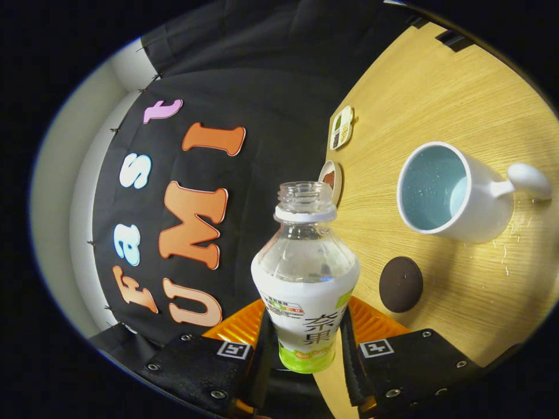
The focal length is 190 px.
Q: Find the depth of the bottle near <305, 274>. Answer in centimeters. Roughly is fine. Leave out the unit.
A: 8
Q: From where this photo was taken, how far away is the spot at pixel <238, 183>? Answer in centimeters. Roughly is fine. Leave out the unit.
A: 77
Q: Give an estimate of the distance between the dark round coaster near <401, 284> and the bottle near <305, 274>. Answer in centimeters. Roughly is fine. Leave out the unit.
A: 27
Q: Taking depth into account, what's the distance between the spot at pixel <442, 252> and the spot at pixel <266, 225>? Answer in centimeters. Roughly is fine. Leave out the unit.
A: 63
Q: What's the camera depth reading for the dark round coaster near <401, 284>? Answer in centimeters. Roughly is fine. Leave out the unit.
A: 24
